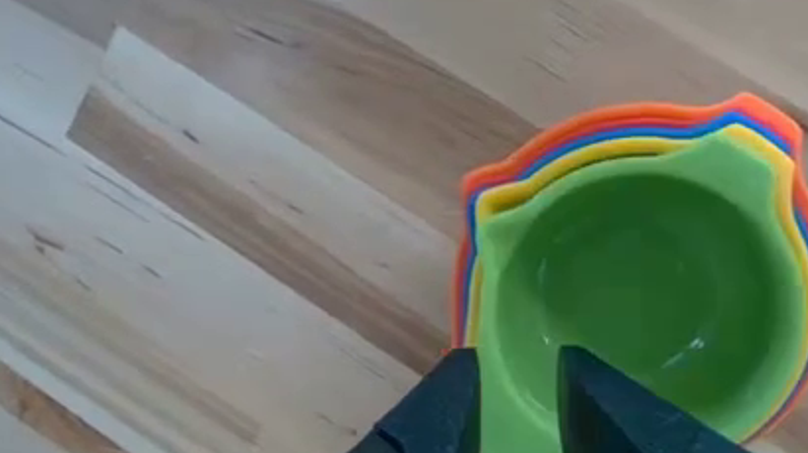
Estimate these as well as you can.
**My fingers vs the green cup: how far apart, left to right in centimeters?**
Right by 3.1 cm.

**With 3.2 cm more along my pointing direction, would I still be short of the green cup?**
Yes.

